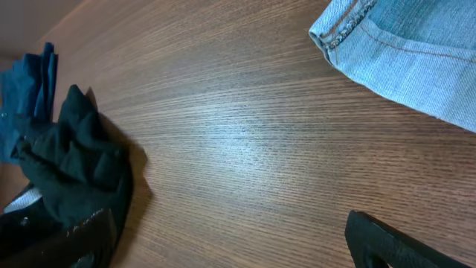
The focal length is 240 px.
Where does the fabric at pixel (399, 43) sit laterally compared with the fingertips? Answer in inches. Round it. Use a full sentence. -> For the fingers to line up with the fabric at pixel (399, 43), the hand should shift 4 inches to the right.
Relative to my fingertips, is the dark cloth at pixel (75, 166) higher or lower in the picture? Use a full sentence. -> In the picture, the dark cloth at pixel (75, 166) appears higher than the fingertips.
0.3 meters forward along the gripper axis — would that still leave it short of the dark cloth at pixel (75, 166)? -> No.
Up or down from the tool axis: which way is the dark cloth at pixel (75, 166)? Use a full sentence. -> In the gripper's own frame, the vertical direction toward the dark cloth at pixel (75, 166) is down.
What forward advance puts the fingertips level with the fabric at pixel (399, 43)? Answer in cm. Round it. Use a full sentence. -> Only counting the approach direction, the fabric at pixel (399, 43) is forward of the fingertip plane by 7 centimeters.
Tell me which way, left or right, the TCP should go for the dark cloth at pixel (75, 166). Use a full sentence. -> The dark cloth at pixel (75, 166) is positioned to the gripper's left.
